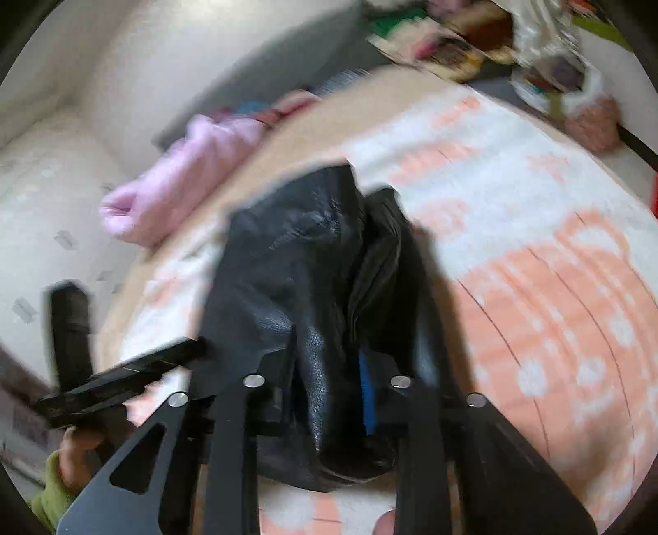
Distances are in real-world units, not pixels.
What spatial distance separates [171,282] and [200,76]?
6.676 feet

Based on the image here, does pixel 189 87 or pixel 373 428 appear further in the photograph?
pixel 189 87

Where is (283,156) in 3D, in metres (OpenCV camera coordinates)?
(-0.144, -0.368, 0.752)

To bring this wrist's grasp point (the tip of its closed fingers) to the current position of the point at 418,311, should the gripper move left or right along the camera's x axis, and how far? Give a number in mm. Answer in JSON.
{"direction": "right", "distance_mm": 56}

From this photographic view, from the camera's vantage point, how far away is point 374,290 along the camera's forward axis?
0.490ft

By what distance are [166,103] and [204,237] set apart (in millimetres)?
2143

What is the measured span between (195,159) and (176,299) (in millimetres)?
696

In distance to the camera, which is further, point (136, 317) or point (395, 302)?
point (136, 317)

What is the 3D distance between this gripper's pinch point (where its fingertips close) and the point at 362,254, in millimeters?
62

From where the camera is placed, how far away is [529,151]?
0.726 ft

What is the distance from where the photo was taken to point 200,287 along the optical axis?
1.514ft

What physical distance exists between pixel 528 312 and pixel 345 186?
176 millimetres

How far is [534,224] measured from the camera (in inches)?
6.88

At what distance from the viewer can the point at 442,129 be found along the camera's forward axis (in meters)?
0.35

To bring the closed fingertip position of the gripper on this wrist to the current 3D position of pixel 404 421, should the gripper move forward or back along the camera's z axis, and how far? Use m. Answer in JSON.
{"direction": "back", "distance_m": 0.069}

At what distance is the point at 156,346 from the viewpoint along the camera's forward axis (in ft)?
1.37

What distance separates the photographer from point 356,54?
125.6 cm

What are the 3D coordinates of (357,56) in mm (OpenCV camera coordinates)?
(209, -1469, 1264)

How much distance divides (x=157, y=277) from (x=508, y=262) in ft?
2.77

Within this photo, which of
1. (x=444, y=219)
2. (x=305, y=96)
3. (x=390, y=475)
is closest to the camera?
(x=390, y=475)

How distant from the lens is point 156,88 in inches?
57.26

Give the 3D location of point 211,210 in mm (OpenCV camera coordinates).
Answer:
(-409, -210, 809)

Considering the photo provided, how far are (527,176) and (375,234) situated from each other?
0.697 ft

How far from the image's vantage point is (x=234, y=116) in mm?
1147

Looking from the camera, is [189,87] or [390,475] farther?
[189,87]

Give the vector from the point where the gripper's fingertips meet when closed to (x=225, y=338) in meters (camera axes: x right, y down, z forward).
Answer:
(-0.077, 0.014, 0.044)

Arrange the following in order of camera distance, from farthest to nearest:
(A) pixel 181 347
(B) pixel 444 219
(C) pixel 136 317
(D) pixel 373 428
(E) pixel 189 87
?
1. (E) pixel 189 87
2. (C) pixel 136 317
3. (B) pixel 444 219
4. (A) pixel 181 347
5. (D) pixel 373 428
